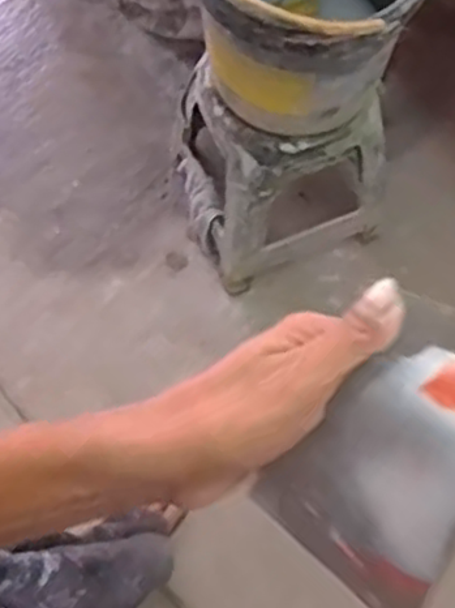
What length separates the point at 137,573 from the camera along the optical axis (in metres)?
0.803

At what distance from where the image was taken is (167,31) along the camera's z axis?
66.56 inches

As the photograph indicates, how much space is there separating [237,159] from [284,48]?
32.5cm

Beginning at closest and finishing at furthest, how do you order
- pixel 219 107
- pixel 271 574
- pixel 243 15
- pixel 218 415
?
pixel 218 415, pixel 243 15, pixel 219 107, pixel 271 574

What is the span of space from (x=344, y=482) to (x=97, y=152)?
1.403 m

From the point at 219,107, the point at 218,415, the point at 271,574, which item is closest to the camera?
the point at 218,415

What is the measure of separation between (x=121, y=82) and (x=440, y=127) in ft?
2.258

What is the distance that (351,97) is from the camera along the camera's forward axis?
1117 mm

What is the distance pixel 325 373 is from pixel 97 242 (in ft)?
4.396

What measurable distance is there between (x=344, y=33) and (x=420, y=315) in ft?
1.953

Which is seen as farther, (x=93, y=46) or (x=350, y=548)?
(x=93, y=46)

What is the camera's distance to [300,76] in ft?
3.380

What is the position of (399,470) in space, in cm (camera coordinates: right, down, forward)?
(8.0, 7.7, 39.1)

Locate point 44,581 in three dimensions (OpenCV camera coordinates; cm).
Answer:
(-12.1, 18.3, 56.8)

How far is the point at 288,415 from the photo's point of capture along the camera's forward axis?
36.9cm

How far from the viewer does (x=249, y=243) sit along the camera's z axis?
1.429 metres

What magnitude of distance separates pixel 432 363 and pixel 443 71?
1.479m

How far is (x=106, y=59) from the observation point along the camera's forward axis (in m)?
1.739

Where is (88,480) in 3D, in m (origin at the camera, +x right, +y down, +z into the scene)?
(-0.062, 0.078, 0.378)

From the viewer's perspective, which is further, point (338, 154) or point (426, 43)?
point (426, 43)

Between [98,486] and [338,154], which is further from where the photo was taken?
[338,154]

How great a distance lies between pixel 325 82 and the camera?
104.3 centimetres

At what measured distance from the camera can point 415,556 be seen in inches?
15.30
